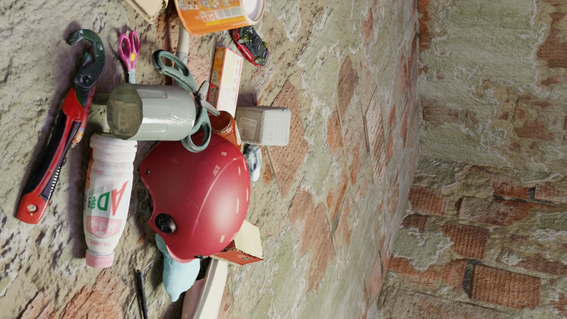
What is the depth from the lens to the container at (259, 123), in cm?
114.0
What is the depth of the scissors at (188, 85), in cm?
82.8
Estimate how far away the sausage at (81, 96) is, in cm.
71.4
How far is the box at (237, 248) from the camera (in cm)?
108.7
